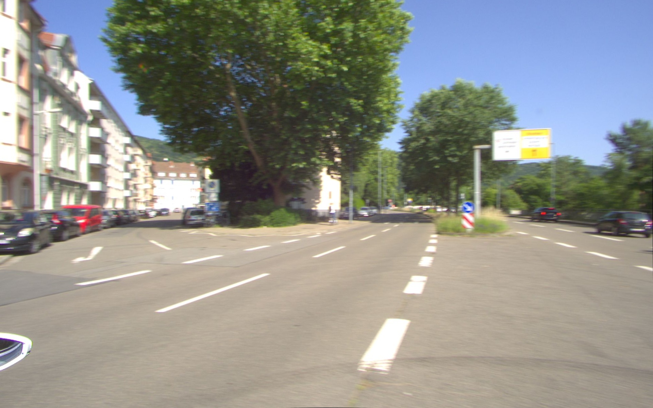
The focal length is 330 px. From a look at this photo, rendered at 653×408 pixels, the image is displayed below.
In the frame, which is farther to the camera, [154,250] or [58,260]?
[154,250]

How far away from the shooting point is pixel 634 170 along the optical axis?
1324 inches

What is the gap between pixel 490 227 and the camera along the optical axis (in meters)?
17.6

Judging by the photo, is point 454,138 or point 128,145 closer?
point 454,138

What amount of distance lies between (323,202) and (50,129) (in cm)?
2664

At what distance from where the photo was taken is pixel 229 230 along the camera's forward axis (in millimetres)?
22244

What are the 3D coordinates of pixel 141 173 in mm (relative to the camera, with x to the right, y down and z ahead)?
(-41933, -7991, 75749)

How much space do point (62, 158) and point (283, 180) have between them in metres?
18.4

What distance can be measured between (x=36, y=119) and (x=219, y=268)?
23427 mm

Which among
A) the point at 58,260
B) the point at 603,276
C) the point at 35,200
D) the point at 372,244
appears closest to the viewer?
the point at 603,276

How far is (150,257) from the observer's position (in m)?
10.5

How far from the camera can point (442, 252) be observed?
11.2m

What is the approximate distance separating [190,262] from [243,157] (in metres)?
18.5

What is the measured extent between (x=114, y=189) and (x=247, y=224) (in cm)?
3241

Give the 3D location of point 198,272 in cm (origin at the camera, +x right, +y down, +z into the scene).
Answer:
(-306, 143, 796)

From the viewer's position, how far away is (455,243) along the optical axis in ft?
46.4

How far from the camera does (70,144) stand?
29504mm

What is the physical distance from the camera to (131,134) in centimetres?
6087

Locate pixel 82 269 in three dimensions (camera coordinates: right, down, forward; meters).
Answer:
(-6.38, 1.48, 8.72)

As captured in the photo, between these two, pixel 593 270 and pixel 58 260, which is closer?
pixel 593 270

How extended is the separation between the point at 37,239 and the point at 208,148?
1861cm

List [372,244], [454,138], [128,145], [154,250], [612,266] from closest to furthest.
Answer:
[612,266]
[154,250]
[372,244]
[454,138]
[128,145]

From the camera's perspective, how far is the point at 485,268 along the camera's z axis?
26.9ft
